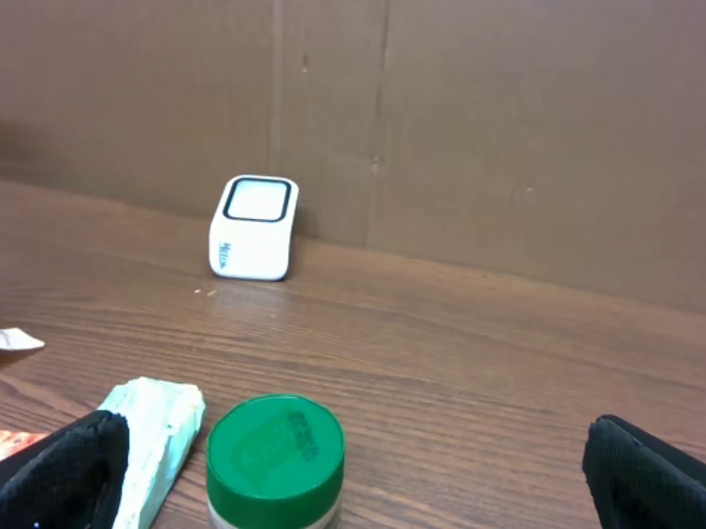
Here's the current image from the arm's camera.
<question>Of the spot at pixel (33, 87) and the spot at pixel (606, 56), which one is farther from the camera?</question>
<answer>The spot at pixel (33, 87).</answer>
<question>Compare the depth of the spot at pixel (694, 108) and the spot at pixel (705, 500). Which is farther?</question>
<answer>The spot at pixel (694, 108).</answer>
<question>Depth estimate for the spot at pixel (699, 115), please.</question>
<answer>47.6 cm.</answer>
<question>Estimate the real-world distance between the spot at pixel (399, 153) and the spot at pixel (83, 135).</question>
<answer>50.1 cm.</answer>
